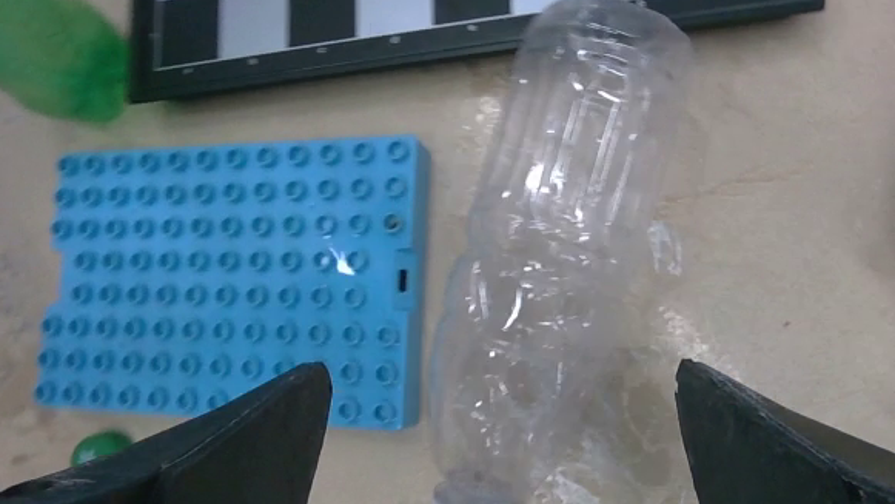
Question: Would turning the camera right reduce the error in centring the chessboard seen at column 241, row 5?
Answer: No.

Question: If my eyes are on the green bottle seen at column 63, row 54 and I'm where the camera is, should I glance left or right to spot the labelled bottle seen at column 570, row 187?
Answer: Right.

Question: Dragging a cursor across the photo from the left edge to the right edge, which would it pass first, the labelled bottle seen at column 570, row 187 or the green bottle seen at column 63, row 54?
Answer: The green bottle.

